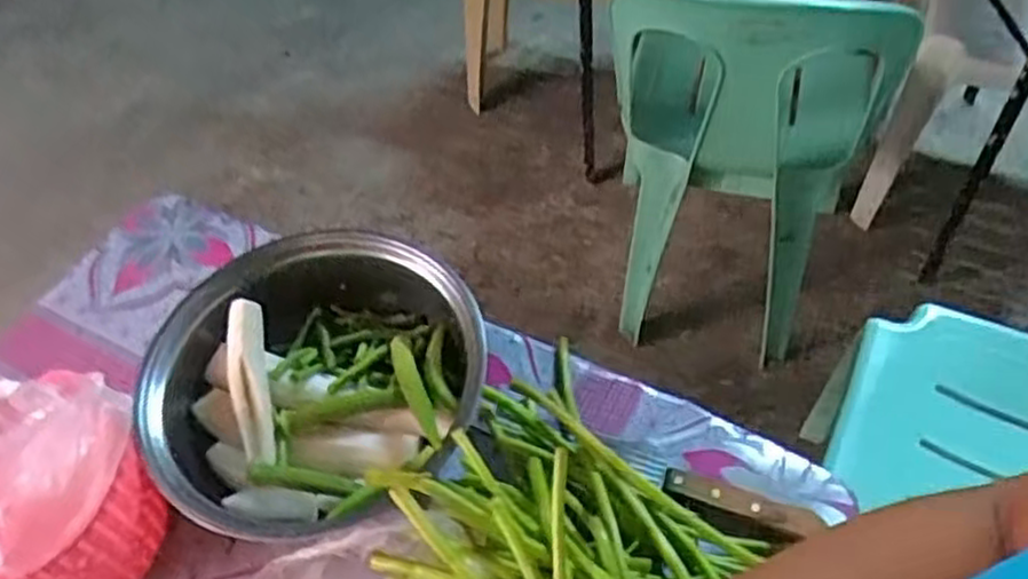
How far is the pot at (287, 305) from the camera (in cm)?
70.2
